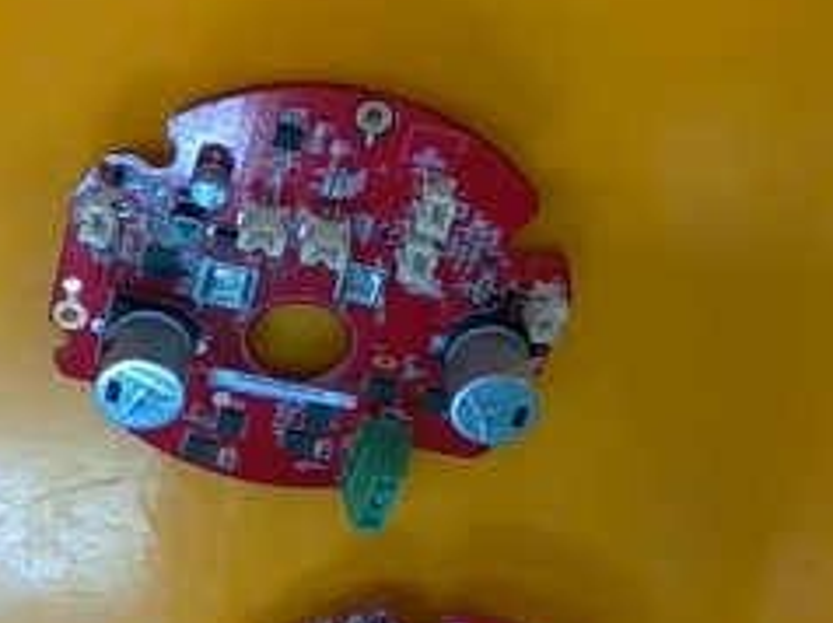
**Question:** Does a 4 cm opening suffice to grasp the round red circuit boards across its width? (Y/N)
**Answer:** N

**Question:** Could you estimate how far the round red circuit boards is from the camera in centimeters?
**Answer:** 24.7 cm from the camera.

